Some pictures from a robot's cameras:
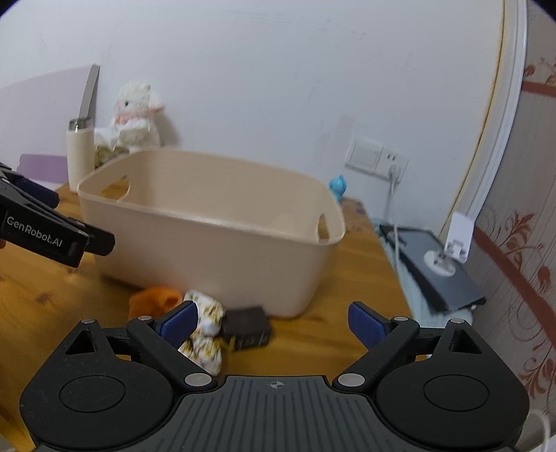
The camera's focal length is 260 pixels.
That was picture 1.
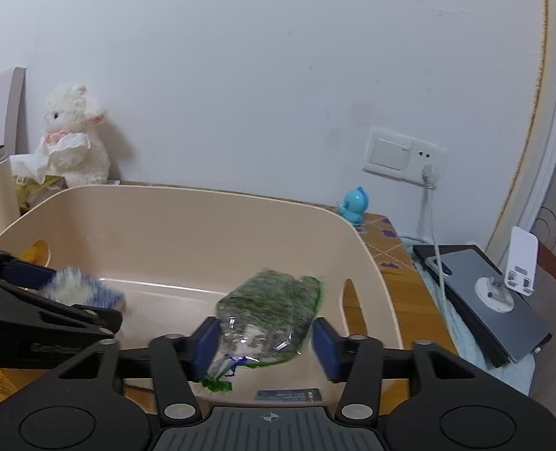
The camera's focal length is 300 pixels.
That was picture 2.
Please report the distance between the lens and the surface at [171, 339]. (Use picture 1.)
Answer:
~95 mm
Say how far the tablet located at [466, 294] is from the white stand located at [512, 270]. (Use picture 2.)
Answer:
~103 mm
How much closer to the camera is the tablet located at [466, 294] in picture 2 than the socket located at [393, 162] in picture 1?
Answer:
182 mm
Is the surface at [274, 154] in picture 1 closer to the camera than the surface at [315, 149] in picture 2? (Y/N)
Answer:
N
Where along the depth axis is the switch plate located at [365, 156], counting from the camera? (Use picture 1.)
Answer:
~644 mm
